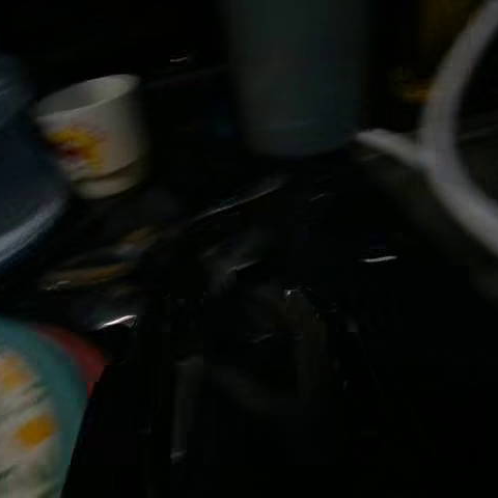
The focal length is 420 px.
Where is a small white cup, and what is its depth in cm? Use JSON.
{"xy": [89, 119], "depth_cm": 31.4}
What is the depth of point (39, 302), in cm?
26.5
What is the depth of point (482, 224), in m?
0.260
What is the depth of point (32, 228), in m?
0.316
